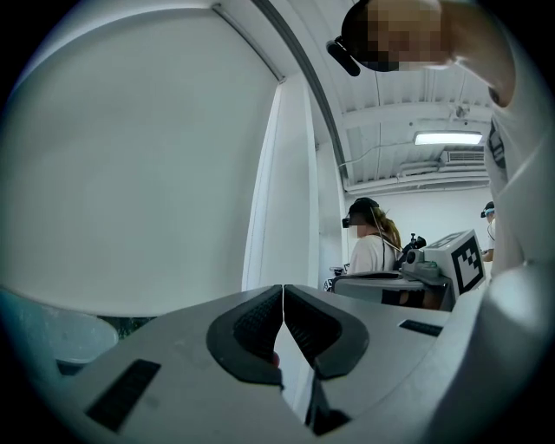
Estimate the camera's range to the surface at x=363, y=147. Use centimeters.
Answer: approximately 158.6 centimeters
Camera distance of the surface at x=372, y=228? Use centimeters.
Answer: approximately 59.1 centimeters
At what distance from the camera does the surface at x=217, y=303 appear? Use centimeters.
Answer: approximately 7.4 centimeters
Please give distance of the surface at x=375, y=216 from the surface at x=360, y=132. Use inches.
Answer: approximately 58.7 inches
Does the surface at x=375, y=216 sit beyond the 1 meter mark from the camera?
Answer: no
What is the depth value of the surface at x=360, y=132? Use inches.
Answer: approximately 53.3 inches
